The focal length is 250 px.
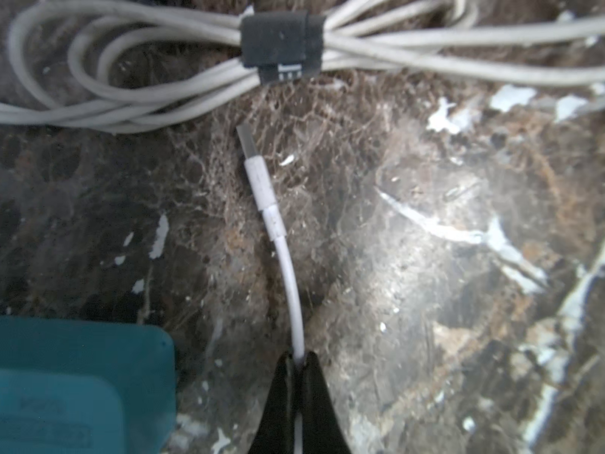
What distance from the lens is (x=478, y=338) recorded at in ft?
0.344

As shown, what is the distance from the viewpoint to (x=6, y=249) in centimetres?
10.6

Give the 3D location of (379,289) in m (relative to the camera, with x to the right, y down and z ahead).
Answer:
(0.030, 0.023, 0.103)

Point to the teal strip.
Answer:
(53,372)

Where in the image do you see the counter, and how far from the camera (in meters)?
[447, 314], 0.104 meters

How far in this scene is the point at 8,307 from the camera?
10.9 cm

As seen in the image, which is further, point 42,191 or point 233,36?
point 42,191

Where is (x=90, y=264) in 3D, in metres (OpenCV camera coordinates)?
(-0.091, 0.015, 0.105)

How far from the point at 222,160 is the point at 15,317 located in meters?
0.114

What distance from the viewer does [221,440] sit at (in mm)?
114

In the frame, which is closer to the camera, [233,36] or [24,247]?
[233,36]

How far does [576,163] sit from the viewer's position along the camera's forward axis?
0.313ft

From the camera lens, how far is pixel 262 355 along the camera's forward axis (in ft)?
0.356

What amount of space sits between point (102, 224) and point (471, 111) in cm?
15.0

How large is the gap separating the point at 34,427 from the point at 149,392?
3.4 centimetres

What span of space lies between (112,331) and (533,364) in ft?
0.554

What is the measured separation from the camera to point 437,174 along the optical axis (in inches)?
3.82

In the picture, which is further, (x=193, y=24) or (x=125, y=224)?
(x=125, y=224)

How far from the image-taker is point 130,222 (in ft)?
0.336
